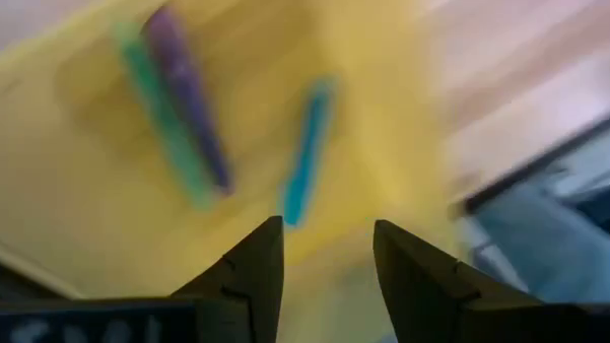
Which of these two is further from the camera: point (231, 61), point (450, 267)?
point (231, 61)
Which of these two is further from the camera: point (312, 235), point (258, 51)?
point (312, 235)
Estimate the distance that separates point (258, 51) and point (380, 11). In centimeters, please. Number only.
5.8
In this picture, how far from the camera is point (93, 208)? In centimeters, please. Number only.
15.9
Are the camera and point (380, 11) separated by more than 11 centimeters?
Yes.
